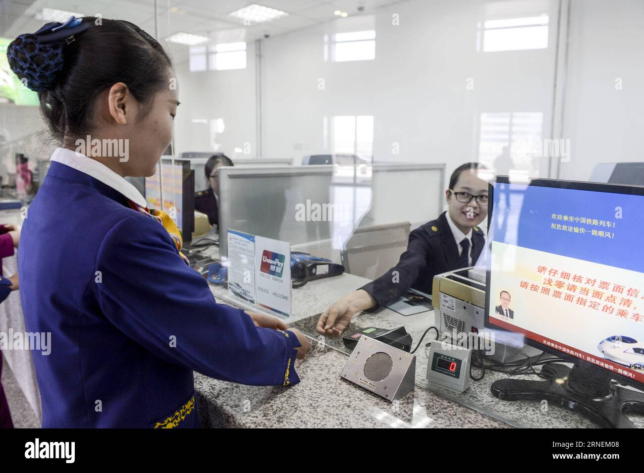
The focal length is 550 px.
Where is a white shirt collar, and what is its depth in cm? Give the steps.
Pixel: (98, 173)
Edges: (55, 149), (145, 199)
Apparent size = √((145 − 55)² + (199 − 149)²) = 103 px
True size ≈ 17.0 cm
Depth = focal length × true size / apparent size = 550 × 17.0 / 103 = 90.8 cm
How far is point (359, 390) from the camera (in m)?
1.15
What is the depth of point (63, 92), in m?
0.93
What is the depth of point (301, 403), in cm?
110.1
